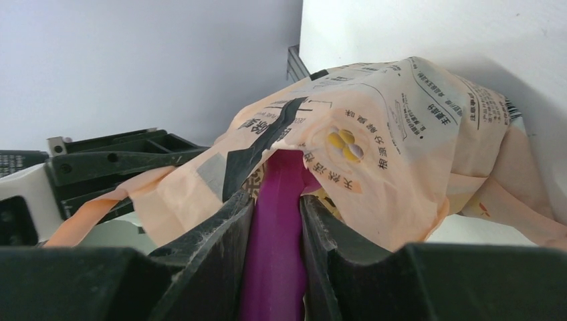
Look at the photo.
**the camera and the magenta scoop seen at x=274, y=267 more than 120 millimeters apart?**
no

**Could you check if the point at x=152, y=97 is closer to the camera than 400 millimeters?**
no

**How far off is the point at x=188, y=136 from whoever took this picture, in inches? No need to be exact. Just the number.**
31

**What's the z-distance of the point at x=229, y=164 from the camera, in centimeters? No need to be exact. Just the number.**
16

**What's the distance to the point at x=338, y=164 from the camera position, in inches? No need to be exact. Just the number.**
5

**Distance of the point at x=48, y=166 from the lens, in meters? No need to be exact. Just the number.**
0.22

